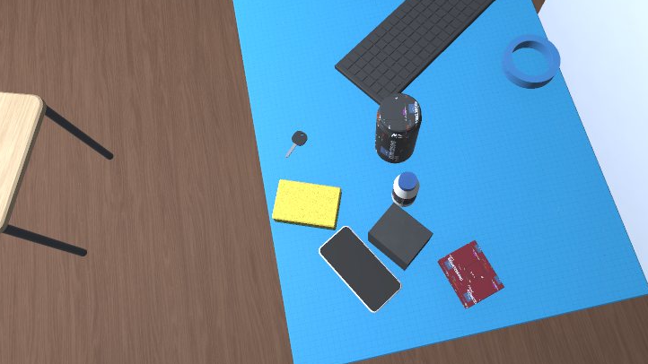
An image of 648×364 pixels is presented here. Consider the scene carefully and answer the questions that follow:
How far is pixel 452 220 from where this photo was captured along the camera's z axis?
0.84 m

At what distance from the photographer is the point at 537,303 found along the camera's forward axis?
0.79 meters

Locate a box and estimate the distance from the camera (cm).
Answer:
(470, 274), 78.6 cm

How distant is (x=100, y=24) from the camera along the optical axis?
216.7 cm

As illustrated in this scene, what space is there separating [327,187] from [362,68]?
250mm

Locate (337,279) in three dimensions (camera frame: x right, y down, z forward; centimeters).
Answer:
(2.4, 16.4, 83.0)

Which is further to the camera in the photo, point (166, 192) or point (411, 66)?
point (166, 192)

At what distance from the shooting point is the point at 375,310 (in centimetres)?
80.1

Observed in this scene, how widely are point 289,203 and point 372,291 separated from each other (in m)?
0.20

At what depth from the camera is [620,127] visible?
1.15m

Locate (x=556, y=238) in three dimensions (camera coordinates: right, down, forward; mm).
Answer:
(397, 96, 821)

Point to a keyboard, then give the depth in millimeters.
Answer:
[418,30], 946 millimeters

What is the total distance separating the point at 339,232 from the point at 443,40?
1.390ft

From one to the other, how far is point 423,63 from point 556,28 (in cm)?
66.3

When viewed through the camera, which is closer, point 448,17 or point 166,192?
point 448,17

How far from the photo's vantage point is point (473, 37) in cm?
95.1

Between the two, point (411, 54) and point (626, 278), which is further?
point (411, 54)

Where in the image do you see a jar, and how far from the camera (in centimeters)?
[398, 127], 75.0 centimeters

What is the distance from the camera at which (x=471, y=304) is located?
2.533 ft

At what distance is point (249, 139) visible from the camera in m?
1.95
